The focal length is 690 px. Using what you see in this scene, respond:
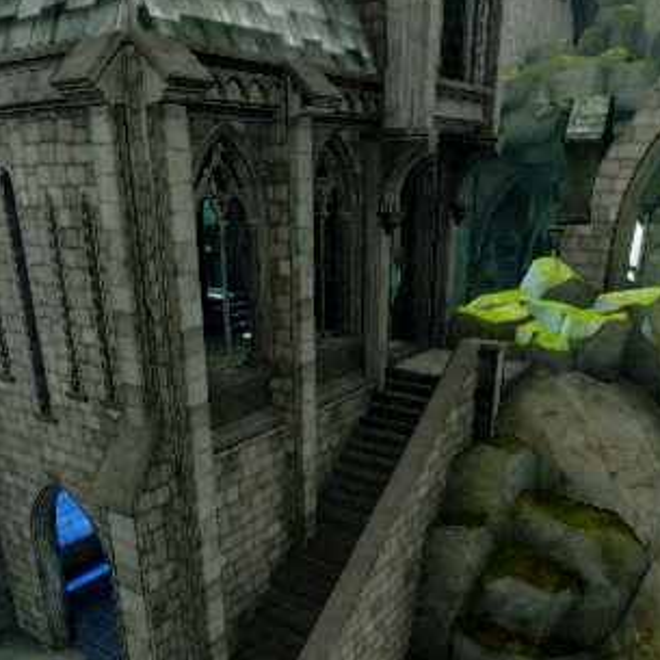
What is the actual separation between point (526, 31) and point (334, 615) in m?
43.6

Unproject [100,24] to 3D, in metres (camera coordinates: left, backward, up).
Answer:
(3.28, -10.82, 4.16)

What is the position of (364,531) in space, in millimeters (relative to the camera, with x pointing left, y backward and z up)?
(-714, -13736, -4177)

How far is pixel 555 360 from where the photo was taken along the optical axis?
60.6 feet

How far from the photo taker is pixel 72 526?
1798cm

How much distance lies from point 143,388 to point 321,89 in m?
5.97

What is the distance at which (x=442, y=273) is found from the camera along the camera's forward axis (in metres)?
20.0

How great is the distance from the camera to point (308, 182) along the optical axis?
45.0 feet

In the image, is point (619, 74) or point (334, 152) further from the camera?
point (619, 74)

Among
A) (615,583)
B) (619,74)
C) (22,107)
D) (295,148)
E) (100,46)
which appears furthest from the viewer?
(619,74)

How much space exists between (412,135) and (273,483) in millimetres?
7811

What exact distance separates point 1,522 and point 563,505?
13374 millimetres

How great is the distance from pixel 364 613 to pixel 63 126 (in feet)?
33.9

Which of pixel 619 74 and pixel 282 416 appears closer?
pixel 282 416

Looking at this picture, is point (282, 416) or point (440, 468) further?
point (440, 468)

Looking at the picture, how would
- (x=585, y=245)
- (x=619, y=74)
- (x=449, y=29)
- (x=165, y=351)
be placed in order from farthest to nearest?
(x=619, y=74)
(x=585, y=245)
(x=449, y=29)
(x=165, y=351)

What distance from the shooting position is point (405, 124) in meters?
15.7

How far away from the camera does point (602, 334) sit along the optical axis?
18141 mm

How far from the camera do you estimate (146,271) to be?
36.0ft

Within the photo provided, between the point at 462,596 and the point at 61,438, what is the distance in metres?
9.33

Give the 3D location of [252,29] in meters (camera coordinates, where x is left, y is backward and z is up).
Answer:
(1.33, -12.79, 4.82)

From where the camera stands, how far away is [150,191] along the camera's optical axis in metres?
10.6

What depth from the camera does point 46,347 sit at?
527 inches
